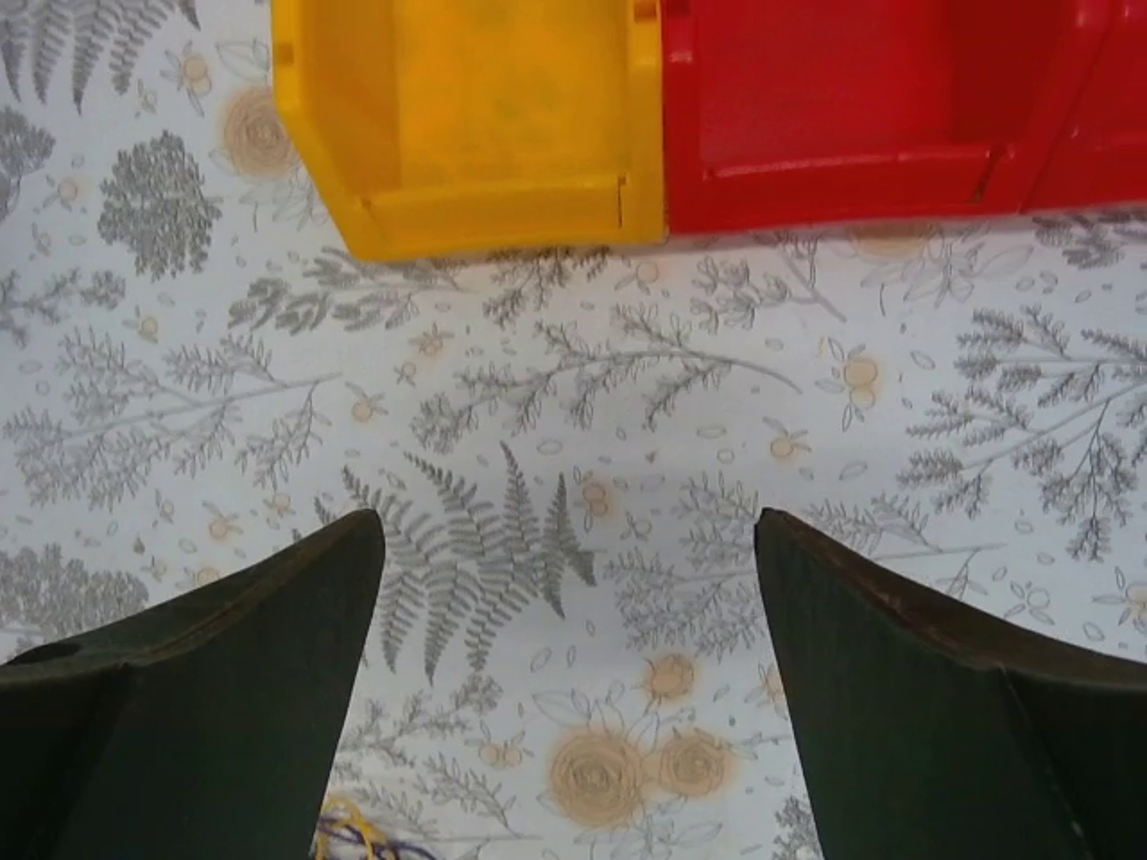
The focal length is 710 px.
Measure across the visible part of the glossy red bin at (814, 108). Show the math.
Real span ≈ 12.1 cm
Edges: (665, 116), (1069, 116)
Span in the image = 1069 - 665 = 404 px
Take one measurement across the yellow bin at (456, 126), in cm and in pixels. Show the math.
Real span ≈ 11.9 cm
Edges: (289, 129), (660, 129)
Span in the image = 660 - 289 = 371 px
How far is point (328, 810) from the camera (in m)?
0.319
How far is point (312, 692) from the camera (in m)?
0.110
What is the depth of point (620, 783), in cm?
30.1
